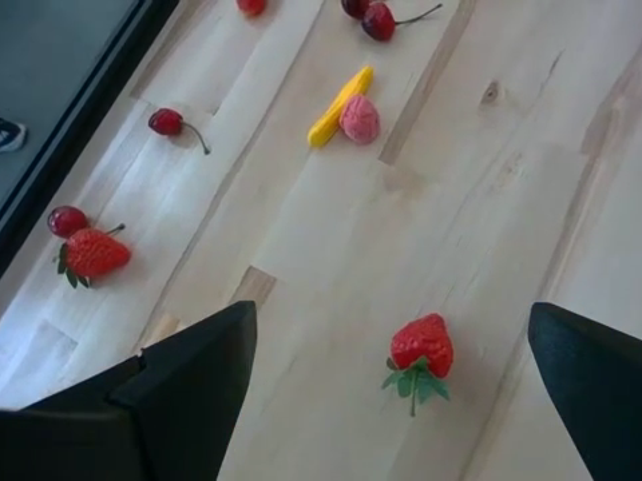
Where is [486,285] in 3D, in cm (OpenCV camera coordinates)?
(9.2, 2.5, 23.3)

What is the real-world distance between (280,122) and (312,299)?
0.13m

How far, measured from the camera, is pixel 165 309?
11.56 inches

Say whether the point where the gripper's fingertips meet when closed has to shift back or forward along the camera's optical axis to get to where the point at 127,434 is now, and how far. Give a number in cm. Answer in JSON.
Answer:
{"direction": "back", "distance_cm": 5.0}

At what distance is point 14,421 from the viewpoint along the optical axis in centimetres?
4.2

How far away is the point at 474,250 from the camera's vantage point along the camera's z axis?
0.24 metres

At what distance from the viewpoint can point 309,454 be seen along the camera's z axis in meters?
0.24

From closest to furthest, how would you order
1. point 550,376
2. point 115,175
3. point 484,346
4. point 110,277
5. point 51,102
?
point 550,376 → point 484,346 → point 110,277 → point 115,175 → point 51,102

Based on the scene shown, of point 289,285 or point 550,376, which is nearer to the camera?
point 550,376

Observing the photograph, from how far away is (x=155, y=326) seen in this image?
292 mm

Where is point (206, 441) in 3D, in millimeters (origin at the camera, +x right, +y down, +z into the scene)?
(-21, 37, 80)

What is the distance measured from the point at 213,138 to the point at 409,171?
14.8 centimetres

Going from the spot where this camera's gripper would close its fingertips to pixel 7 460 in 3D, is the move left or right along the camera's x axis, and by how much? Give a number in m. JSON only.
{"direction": "left", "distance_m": 0.047}

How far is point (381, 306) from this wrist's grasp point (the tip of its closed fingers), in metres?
0.14

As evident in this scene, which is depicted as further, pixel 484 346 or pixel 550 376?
pixel 484 346

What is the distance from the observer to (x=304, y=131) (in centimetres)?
30.0

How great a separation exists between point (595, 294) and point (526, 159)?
85 millimetres

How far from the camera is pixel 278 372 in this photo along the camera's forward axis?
0.26 metres

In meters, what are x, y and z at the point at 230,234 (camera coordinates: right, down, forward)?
(-0.059, -0.004, 0.294)

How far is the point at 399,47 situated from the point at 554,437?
0.840 feet

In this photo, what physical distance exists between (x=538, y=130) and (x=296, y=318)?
18.4 centimetres

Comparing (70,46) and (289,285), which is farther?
(70,46)

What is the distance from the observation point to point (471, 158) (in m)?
0.26

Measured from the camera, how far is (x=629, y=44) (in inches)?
9.67

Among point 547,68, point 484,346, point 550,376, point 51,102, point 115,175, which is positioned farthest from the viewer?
point 51,102

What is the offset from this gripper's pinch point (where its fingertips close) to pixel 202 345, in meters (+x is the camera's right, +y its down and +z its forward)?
(-0.040, -0.001, -0.028)

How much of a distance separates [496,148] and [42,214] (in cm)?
34.0
